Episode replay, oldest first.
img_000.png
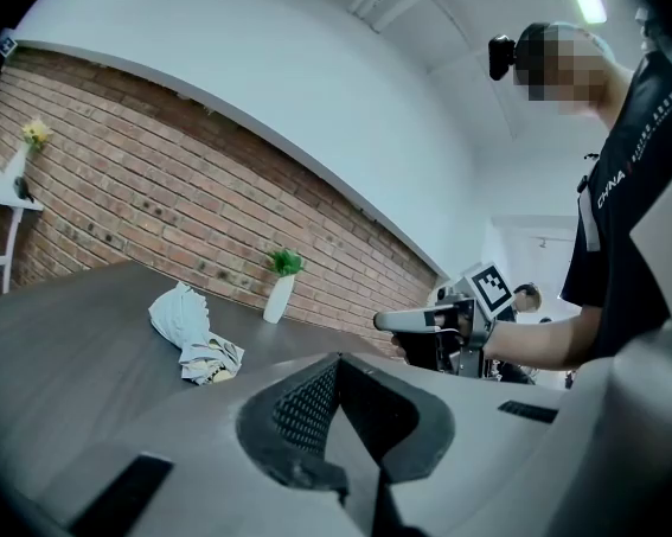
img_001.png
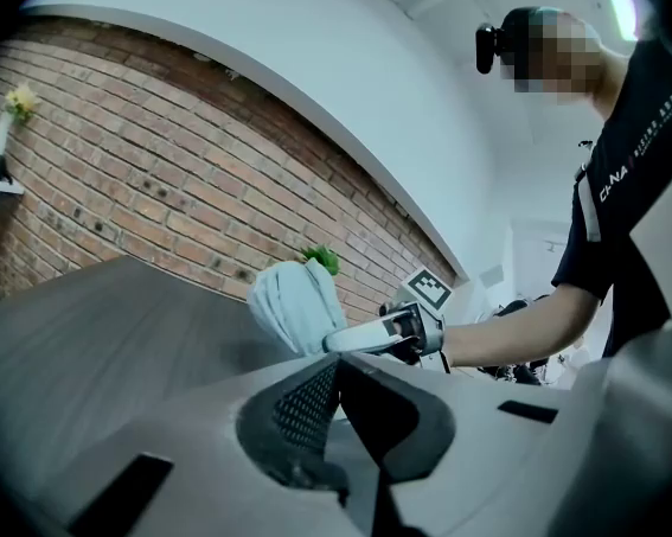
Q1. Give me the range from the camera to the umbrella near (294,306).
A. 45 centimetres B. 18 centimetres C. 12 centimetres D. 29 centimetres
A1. B

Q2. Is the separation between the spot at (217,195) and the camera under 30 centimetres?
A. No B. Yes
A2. A

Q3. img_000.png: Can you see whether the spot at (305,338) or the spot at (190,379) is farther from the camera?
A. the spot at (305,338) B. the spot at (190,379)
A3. A

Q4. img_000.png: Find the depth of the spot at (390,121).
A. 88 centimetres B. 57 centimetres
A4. A

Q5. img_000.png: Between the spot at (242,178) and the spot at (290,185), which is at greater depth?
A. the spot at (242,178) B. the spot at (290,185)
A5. B

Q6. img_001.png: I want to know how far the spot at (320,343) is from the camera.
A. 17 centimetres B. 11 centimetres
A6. A

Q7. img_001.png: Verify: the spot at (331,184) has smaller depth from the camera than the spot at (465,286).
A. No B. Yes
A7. B

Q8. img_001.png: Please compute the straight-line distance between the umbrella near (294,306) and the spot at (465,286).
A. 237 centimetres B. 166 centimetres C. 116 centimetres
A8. B

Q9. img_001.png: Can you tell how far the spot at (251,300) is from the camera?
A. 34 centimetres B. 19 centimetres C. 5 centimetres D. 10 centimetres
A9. B

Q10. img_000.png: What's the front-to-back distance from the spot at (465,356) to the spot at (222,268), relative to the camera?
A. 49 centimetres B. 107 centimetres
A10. A

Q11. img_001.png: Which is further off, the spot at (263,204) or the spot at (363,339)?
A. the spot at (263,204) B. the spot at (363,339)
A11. A

